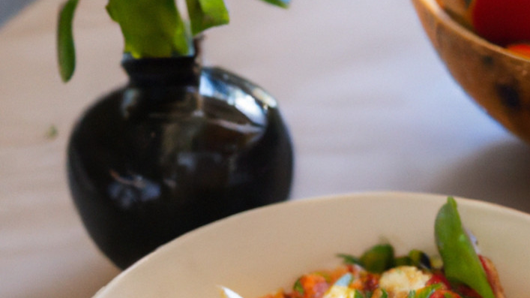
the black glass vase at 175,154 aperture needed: 10.0 cm
